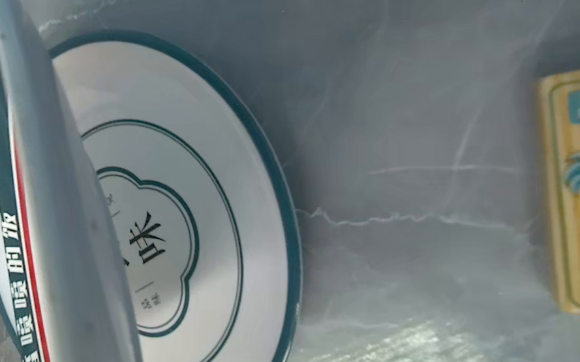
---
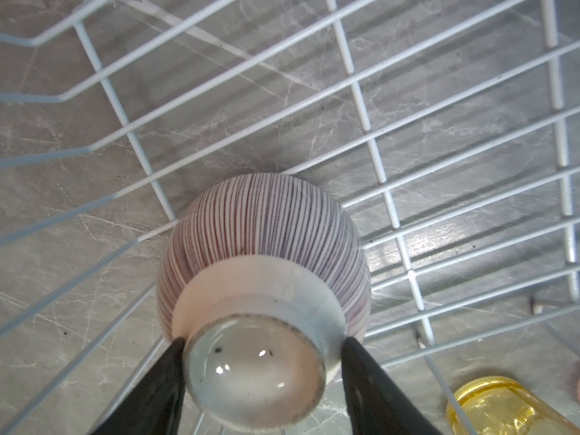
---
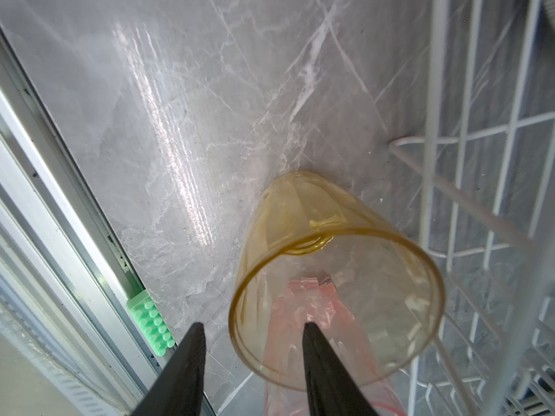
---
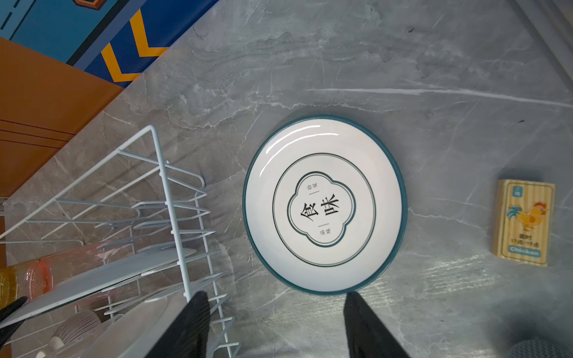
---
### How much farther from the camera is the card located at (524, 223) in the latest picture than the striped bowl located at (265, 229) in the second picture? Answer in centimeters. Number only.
8.7

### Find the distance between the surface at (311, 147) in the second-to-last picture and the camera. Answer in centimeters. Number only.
15.6

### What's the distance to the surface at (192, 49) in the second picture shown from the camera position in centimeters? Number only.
12.7

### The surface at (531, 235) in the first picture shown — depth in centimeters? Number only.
16.2

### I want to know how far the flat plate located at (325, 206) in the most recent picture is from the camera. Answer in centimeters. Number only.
25.0

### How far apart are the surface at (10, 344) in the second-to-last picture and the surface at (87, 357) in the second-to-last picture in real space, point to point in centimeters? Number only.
7.1

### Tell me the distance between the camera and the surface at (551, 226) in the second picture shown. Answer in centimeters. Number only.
14.4

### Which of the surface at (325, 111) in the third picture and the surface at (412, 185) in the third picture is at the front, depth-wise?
surface at (325, 111) in the third picture

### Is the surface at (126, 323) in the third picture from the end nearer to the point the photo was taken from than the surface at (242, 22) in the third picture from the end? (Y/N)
N

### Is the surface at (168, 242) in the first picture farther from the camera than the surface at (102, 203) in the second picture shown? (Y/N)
Y

